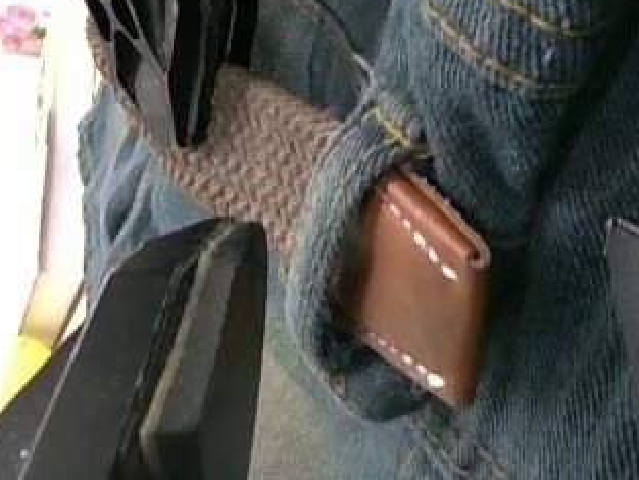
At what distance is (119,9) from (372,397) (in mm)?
90

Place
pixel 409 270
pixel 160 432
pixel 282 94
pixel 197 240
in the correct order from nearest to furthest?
pixel 160 432 < pixel 197 240 < pixel 409 270 < pixel 282 94

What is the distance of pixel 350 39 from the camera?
0.153 meters

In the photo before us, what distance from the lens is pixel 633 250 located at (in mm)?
85

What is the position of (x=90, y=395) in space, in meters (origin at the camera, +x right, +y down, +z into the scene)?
(-0.017, 0.012, 0.063)

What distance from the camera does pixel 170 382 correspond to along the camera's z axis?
65mm

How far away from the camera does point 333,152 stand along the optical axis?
0.119 metres

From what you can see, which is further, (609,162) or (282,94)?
(282,94)

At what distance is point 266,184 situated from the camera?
0.507 feet

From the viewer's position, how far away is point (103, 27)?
167mm

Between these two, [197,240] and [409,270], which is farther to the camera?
[409,270]

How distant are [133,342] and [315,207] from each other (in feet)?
0.195

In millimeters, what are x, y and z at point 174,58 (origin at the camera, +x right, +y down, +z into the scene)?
(-28, -35, 154)

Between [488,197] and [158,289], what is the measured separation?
50 mm

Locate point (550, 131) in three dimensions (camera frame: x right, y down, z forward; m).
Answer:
(0.029, -0.013, 0.097)

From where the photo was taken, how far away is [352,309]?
4.83 inches

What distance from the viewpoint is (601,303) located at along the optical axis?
102 mm

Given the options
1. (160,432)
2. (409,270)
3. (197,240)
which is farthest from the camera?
(409,270)

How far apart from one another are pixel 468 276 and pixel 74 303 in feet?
1.765

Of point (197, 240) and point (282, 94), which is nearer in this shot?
point (197, 240)

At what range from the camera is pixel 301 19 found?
163 millimetres

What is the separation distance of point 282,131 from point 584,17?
74 mm

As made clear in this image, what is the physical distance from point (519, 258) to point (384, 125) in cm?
2.6
